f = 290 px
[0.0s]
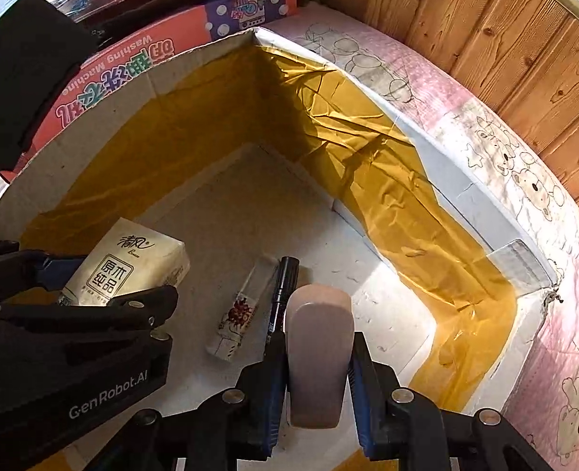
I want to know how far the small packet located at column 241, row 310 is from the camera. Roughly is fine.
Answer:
190 mm or so.
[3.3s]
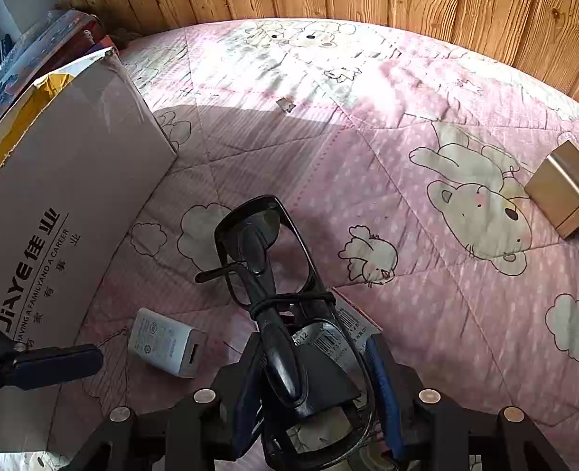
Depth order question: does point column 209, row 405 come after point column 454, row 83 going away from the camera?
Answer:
nope
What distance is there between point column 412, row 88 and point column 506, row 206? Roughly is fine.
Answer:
Approximately 144 mm.
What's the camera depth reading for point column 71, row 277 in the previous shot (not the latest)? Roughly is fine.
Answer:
Roughly 128 mm.
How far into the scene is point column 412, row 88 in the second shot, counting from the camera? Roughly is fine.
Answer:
236 mm from the camera.
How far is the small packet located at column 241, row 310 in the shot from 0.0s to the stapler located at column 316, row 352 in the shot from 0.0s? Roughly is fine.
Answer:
105 mm or so.
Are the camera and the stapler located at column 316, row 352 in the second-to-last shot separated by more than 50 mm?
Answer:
yep
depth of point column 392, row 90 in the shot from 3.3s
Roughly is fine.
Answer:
The depth is 237 mm.
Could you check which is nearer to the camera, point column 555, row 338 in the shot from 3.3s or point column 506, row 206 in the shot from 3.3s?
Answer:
point column 555, row 338 in the shot from 3.3s
